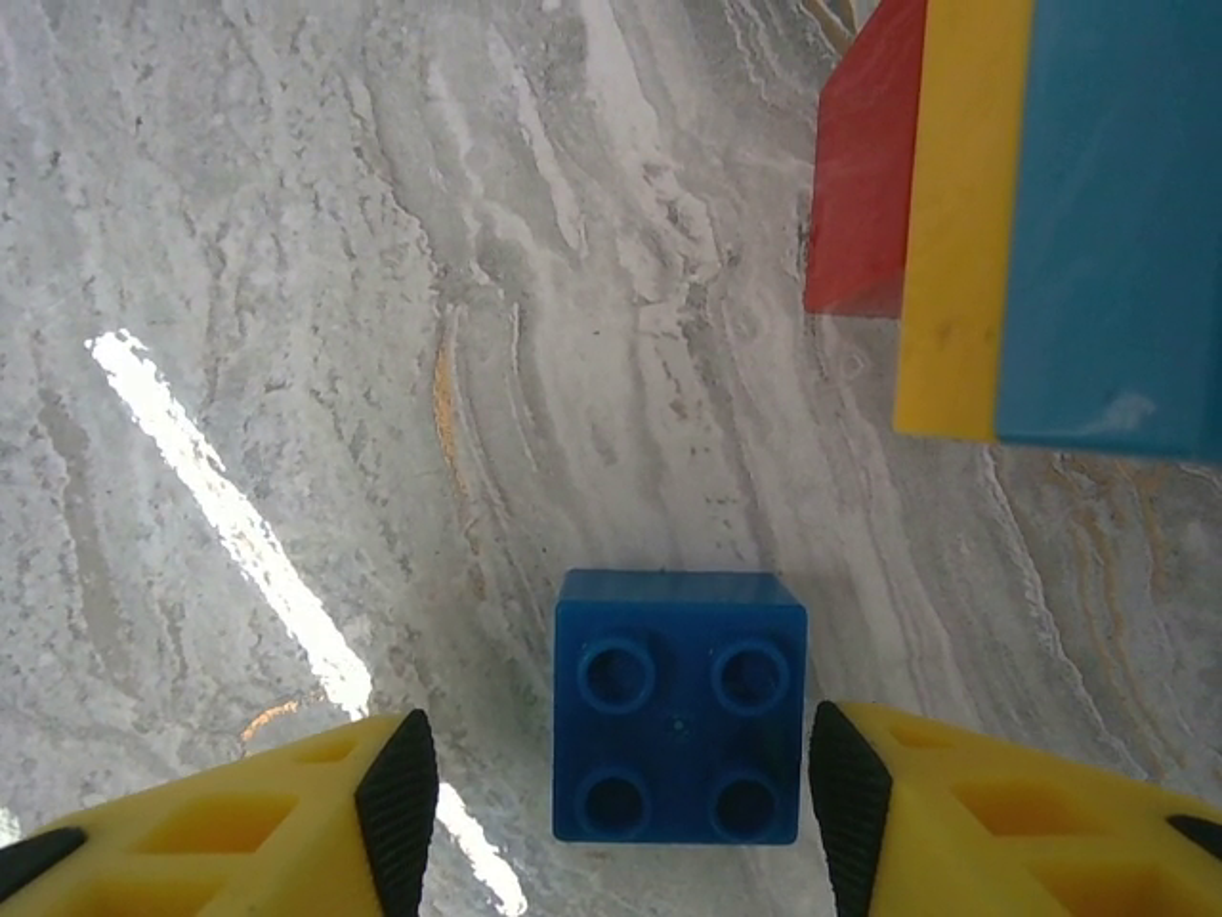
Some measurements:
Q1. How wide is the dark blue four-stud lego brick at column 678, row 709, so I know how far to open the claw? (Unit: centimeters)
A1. Somewhere near 3.1 cm.

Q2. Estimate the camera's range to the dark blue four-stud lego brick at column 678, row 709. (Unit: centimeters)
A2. The depth is 9.3 cm.

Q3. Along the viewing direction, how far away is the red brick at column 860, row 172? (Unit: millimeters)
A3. Its depth is about 86 mm.

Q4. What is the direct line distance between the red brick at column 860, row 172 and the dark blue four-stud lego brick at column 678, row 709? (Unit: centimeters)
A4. About 6.8 cm, straight-line.

